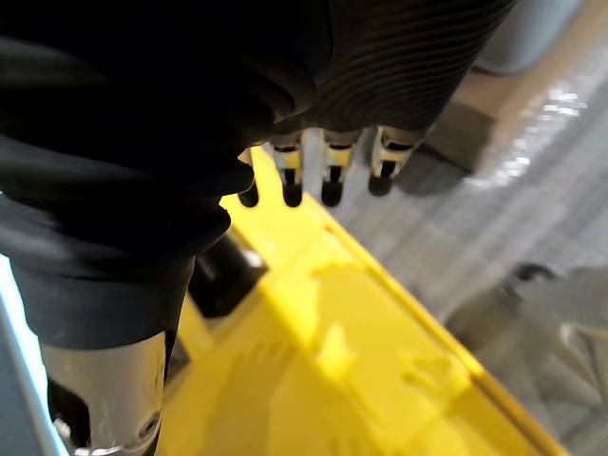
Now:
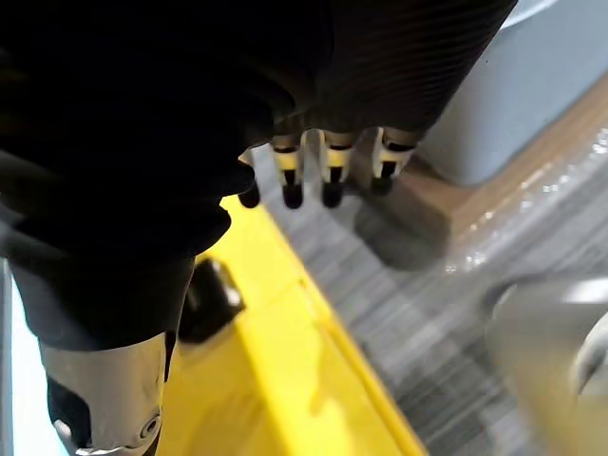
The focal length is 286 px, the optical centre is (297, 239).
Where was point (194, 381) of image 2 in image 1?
[227, 356]
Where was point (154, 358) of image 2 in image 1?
on the gripper
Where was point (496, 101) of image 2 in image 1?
out of view
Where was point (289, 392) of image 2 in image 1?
[339, 350]
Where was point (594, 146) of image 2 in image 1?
out of view
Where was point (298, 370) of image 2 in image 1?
[345, 324]
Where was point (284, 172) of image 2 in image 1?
on the gripper
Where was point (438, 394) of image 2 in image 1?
[485, 319]
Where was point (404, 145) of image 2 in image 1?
on the gripper
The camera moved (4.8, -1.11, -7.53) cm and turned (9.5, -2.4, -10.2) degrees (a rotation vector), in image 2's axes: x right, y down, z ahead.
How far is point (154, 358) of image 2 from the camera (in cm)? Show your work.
In image 1: it moves with the camera, so can't triangulate
Estimated depth: about 6.3 cm
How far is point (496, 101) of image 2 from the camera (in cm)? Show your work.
In image 1: out of view, so can't triangulate
Estimated depth: about 29.0 cm
